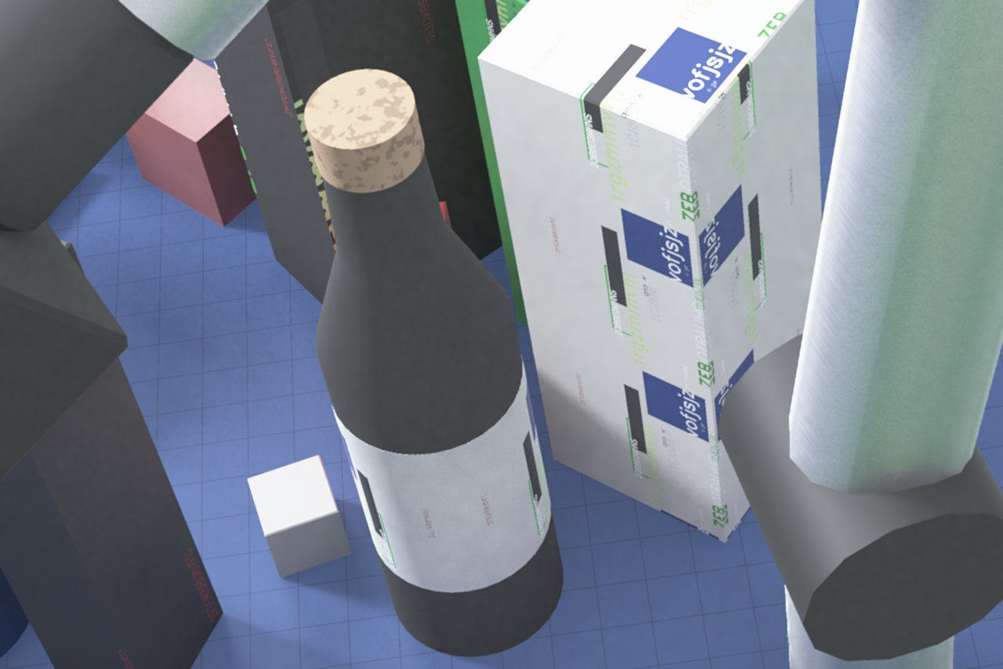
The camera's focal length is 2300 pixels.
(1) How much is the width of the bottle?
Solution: 58 millimetres
